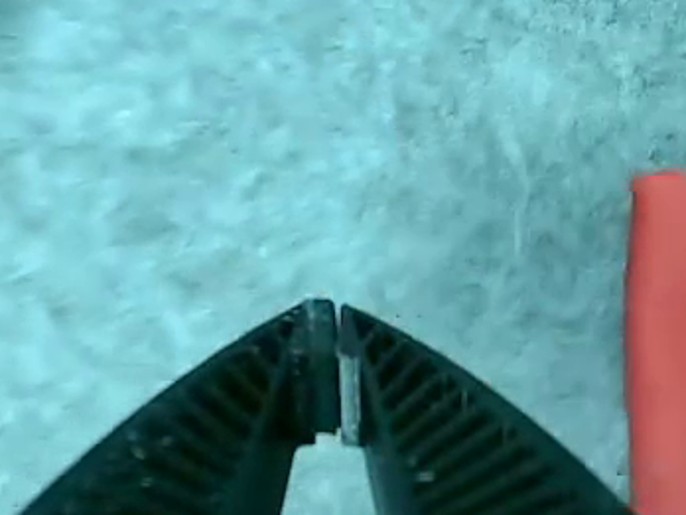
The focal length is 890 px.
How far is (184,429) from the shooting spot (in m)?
0.10

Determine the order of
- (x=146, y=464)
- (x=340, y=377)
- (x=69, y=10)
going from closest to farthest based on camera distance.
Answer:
1. (x=146, y=464)
2. (x=340, y=377)
3. (x=69, y=10)

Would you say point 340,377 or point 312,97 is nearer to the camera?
point 340,377

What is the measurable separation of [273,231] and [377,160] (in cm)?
2.3

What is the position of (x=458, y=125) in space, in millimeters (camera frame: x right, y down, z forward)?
(21, -24, 163)

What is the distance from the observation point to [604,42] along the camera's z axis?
0.534ft

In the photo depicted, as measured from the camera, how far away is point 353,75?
0.16 meters

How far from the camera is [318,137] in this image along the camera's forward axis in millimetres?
162

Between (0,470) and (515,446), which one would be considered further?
(0,470)

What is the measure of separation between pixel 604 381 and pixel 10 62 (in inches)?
4.83

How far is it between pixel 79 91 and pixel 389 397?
86 mm

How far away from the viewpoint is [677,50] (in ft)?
0.54

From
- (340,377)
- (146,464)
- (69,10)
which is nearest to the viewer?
(146,464)

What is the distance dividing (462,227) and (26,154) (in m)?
0.08

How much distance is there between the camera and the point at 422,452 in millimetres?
99

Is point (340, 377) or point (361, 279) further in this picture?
point (361, 279)

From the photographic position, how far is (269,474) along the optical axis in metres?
0.11

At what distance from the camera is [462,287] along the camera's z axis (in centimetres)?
16.6

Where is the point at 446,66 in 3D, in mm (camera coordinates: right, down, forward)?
(19, -35, 162)

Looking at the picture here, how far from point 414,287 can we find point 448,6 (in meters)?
0.05

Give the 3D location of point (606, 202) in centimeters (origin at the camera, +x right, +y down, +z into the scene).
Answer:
(4.9, -1.0, 16.6)

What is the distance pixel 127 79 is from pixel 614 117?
9.0cm

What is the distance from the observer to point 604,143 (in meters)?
0.17
